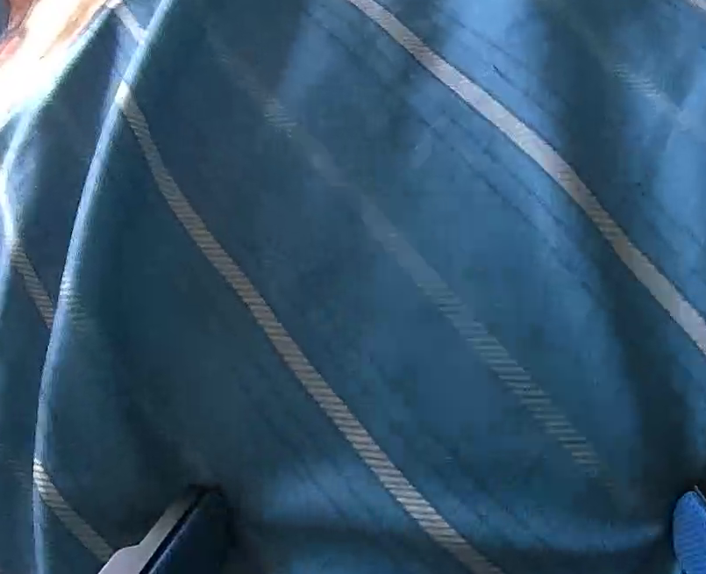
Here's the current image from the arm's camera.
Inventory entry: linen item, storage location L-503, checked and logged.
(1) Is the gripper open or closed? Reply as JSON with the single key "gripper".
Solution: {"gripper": "open"}
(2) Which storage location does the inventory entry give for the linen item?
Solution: The linen item's storage location is L-503.
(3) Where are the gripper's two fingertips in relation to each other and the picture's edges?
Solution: Far apart, lower left and lower right
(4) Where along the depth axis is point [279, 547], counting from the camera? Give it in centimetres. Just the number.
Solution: 10.0
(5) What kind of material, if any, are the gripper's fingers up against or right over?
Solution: Striped fabric
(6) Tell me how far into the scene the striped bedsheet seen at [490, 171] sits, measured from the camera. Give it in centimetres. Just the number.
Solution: 10.2
